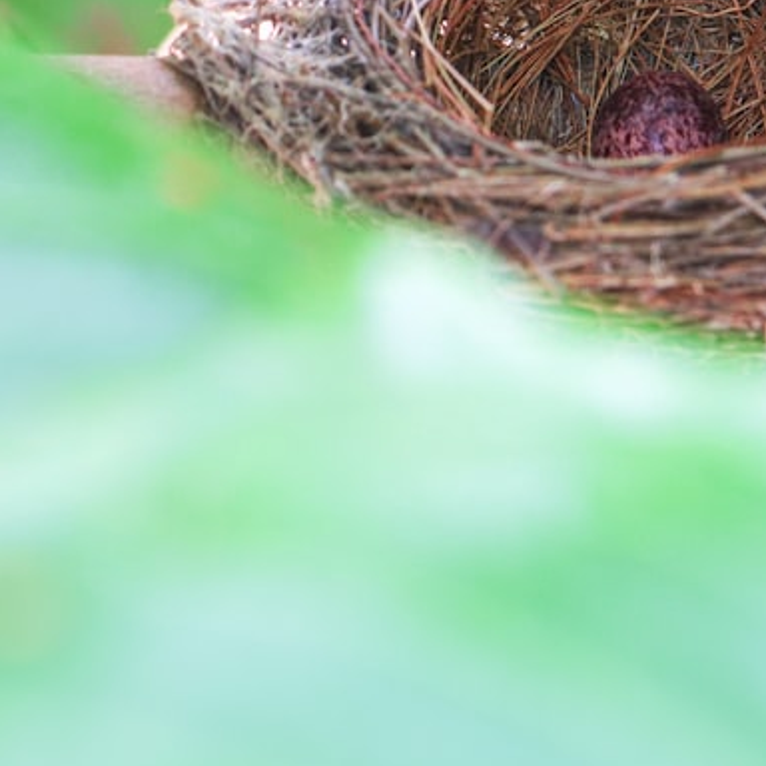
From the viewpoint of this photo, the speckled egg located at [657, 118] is 31 centimetres away.
